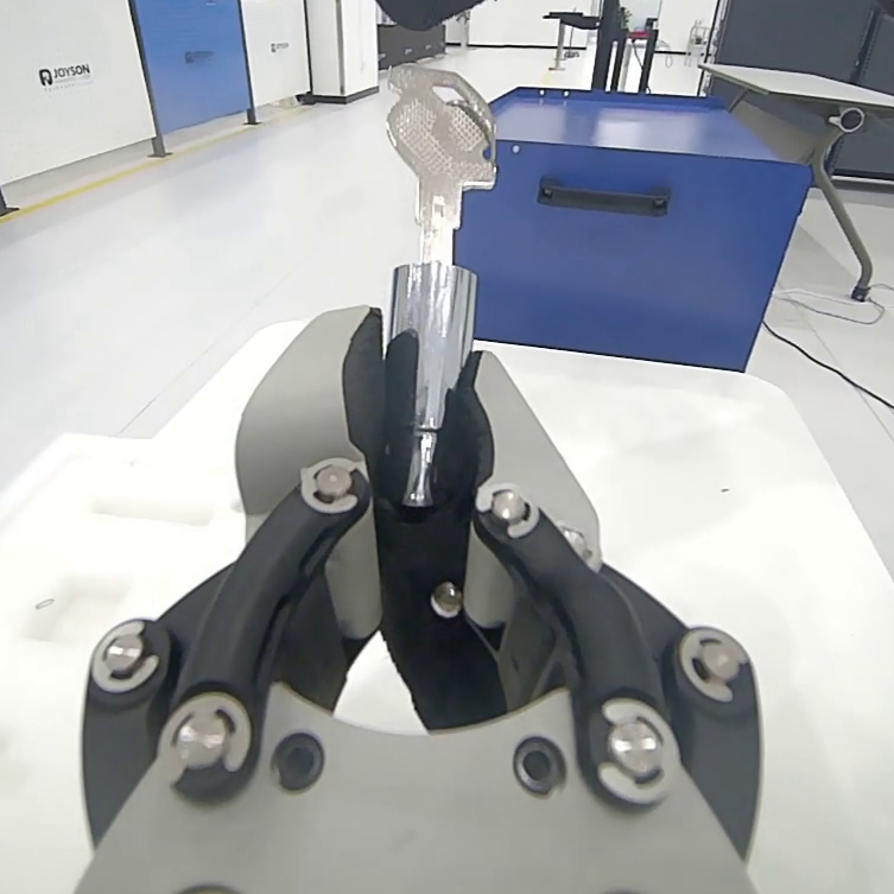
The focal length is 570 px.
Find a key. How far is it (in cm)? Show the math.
Location: (442, 135)
Edges: (441, 70), (441, 261)
Size in the image = 261 - 70 = 191 px
Real size: about 4.2 cm
Distance = focal length * real size / size in the image = 570 * 4.2 / 191 = 12.5 cm
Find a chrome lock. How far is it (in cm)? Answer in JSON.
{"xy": [428, 346], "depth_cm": 11.2}
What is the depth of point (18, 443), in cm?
142.3
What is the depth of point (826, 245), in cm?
275.0
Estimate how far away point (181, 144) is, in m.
4.481
